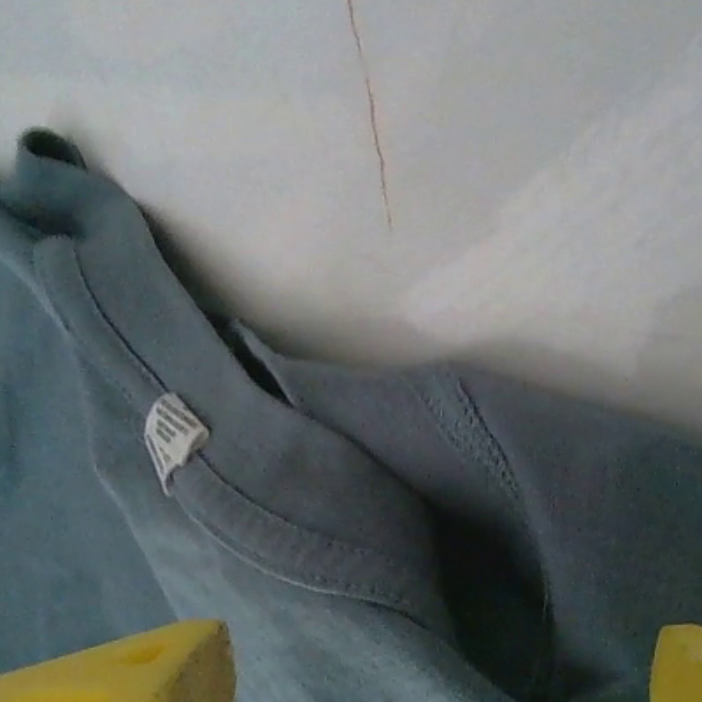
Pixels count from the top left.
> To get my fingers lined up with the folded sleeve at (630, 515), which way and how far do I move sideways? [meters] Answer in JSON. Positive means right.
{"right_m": 0.034}
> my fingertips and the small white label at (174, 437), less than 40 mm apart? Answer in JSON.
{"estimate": false}
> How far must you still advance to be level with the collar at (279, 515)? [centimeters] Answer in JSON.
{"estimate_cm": 4.7}
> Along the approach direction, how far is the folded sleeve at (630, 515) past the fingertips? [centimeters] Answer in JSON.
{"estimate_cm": 3.5}
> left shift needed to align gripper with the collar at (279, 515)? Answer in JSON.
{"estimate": true}
